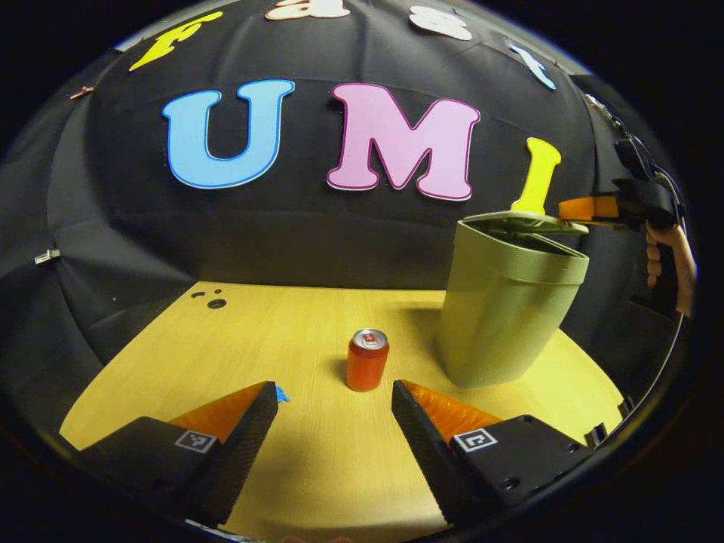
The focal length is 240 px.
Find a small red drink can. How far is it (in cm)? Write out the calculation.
Pixel: (368, 360)
Edge pixels: (347, 357), (386, 362)
Apparent size = √((386 − 347)² + (362 − 357)²) = 39 px
Real size ≈ 5.7 cm
Distance from the camera = focal length × real size ÷ apparent size = 240 × 5.7 ÷ 39 = 35.1 cm
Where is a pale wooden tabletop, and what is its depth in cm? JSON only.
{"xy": [297, 331], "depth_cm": 52.0}
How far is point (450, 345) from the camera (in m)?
0.39
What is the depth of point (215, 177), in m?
0.49
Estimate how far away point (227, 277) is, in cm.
68.5
